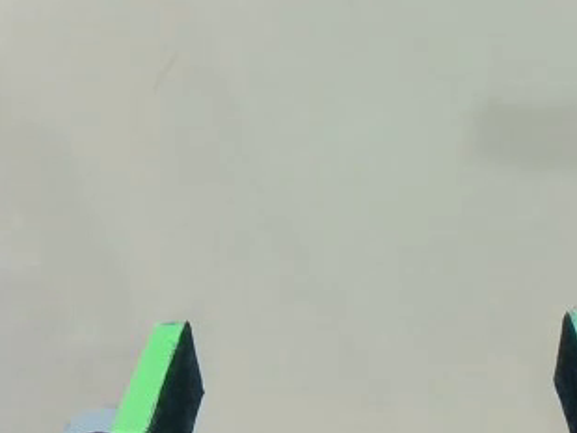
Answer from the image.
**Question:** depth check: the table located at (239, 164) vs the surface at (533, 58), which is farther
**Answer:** The table located at (239, 164)

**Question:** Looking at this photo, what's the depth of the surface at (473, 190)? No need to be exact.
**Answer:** 37 cm

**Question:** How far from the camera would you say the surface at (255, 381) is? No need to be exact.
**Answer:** 44 cm

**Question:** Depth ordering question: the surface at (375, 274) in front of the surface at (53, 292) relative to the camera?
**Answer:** Yes

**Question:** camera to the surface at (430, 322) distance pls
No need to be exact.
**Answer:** 40 cm

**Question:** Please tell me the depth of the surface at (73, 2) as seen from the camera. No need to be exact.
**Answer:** 43 cm

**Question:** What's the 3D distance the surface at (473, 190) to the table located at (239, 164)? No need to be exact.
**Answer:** 14 cm

